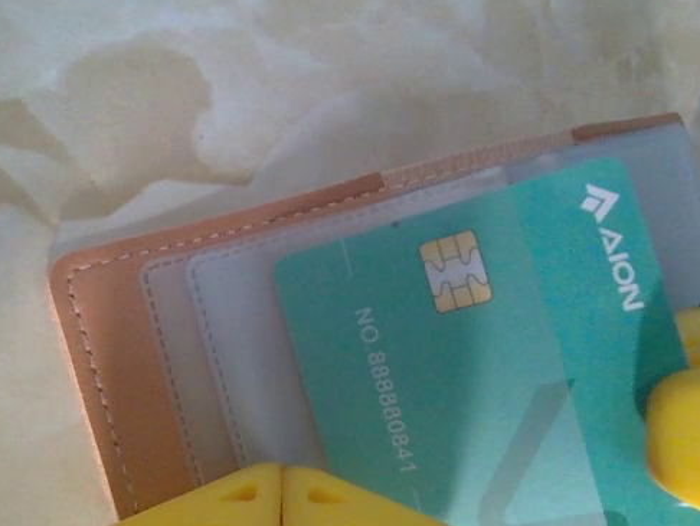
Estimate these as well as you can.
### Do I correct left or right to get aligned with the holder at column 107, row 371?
left

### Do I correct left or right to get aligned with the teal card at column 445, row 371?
right

